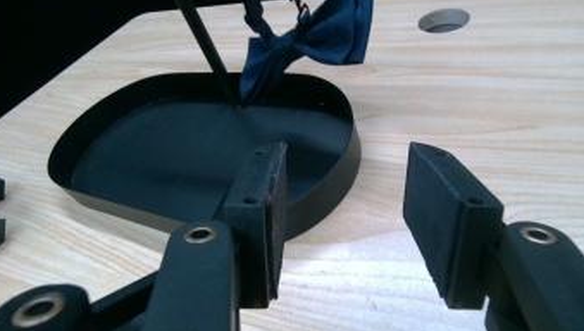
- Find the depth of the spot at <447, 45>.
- 13.1 inches
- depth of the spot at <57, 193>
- 14.3 inches
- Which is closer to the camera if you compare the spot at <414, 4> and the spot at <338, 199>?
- The spot at <338, 199>
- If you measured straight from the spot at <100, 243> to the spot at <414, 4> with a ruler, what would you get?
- 15.2 inches
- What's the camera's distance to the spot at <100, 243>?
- 11.7 inches
